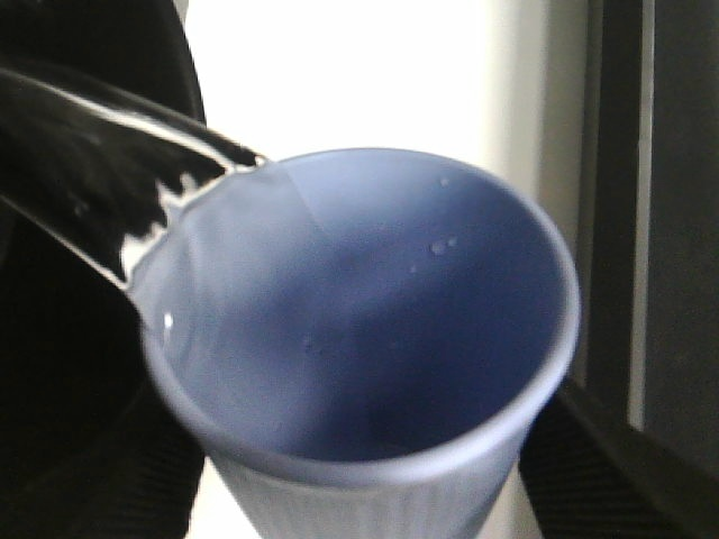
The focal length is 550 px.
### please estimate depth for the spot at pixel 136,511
8 centimetres.

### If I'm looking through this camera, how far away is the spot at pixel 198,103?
20 centimetres.

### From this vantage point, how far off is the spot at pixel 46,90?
13 centimetres.

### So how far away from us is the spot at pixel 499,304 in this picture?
14 centimetres.

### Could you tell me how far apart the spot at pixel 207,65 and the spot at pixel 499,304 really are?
37 centimetres.

